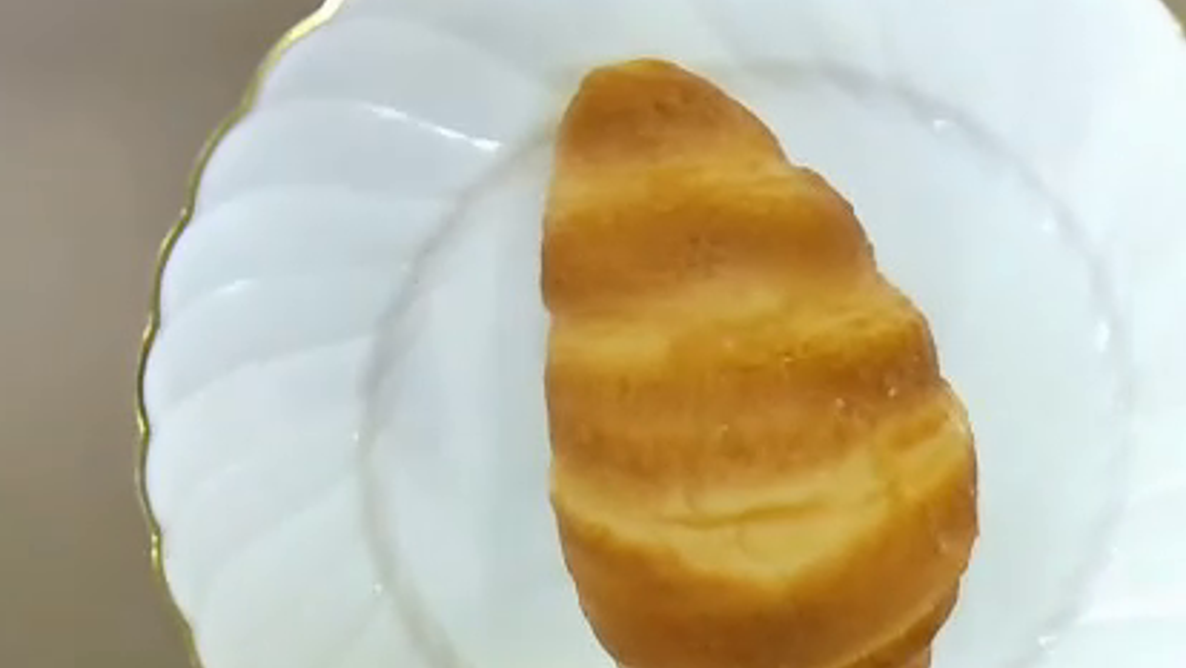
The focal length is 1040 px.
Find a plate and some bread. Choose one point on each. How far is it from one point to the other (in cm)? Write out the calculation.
Plate: pixel (302, 440), depth ≈ 17.2 cm
Bread: pixel (743, 448), depth ≈ 14.5 cm
Offset in the image plane ≈ 7.4 cm
Depth offset = 17.2 - 14.5 = 2.7 cm
Distance = sqrt(offset in the image plane^2 + depth offset^2) = sqrt(7.4^2 + 2.7^2) = 7.9 cm
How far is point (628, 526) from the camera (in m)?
0.151
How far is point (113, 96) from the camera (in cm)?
15.6
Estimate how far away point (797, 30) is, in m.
0.155
